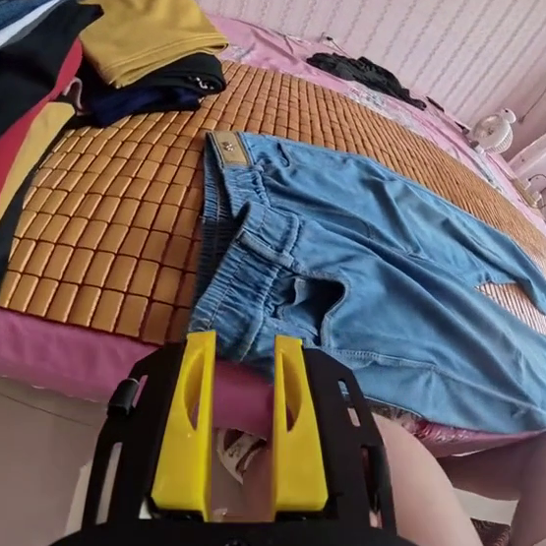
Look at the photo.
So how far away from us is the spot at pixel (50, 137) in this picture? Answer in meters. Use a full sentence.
As far as I can tell, the spot at pixel (50, 137) is 0.24 m from the camera.
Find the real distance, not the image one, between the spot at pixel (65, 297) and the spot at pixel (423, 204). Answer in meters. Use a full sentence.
distance from the spot at pixel (65, 297) to the spot at pixel (423, 204) is roughly 0.56 m
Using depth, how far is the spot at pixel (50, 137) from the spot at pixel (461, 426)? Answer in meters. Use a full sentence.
As the crow flies, the spot at pixel (50, 137) to the spot at pixel (461, 426) is 0.63 m.
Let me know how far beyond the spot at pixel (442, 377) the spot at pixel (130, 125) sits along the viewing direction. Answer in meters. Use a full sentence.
Along the optical axis, the spot at pixel (130, 125) lies beyond the spot at pixel (442, 377) by 0.11 m.
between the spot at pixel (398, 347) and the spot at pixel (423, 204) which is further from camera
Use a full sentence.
Comparing the spot at pixel (398, 347) with the spot at pixel (423, 204), the object at greater depth is the spot at pixel (423, 204).
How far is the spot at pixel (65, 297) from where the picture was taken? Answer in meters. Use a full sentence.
In this image, the depth of the spot at pixel (65, 297) is roughly 0.22 m.
